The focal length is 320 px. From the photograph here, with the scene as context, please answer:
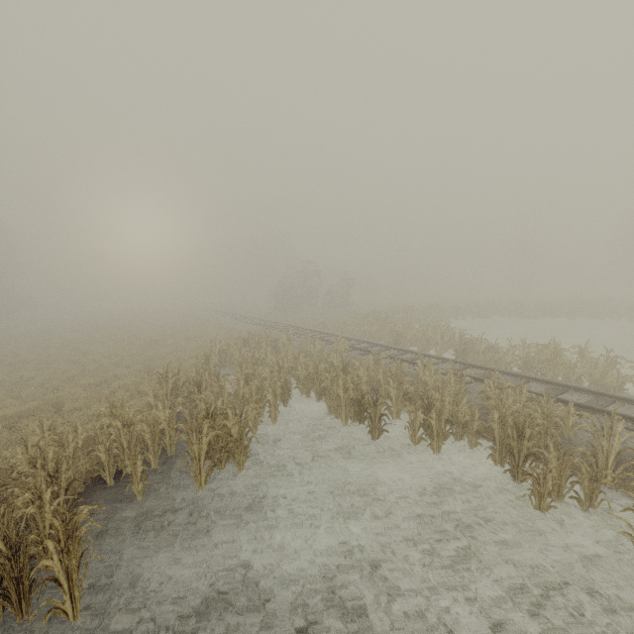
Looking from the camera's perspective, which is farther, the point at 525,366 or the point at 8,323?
the point at 8,323

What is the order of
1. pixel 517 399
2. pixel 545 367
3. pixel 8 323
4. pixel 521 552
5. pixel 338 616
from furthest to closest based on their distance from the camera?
pixel 8 323 > pixel 545 367 > pixel 517 399 > pixel 521 552 > pixel 338 616

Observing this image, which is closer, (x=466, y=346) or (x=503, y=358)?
(x=503, y=358)

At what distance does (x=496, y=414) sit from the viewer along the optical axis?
7824 millimetres

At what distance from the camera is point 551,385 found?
11.2 m

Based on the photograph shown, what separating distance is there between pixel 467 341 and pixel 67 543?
17.0 m

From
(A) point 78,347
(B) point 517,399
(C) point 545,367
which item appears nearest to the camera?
(B) point 517,399

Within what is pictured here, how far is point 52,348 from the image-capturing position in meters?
24.7

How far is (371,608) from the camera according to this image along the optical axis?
15.9 feet

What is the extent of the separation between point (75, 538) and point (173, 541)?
77.7 inches

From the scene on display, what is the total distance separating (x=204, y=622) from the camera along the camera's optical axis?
4715mm

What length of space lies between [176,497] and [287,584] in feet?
11.7

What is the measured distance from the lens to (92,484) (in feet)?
26.1

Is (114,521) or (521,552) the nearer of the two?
(521,552)

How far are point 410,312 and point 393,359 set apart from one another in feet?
51.7

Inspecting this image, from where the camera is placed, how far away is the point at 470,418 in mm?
8742

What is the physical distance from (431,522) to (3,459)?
11.7 metres

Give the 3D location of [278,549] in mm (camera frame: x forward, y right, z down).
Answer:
(5957, -717, 4365)

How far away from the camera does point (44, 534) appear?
5211mm

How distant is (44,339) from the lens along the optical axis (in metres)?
30.2
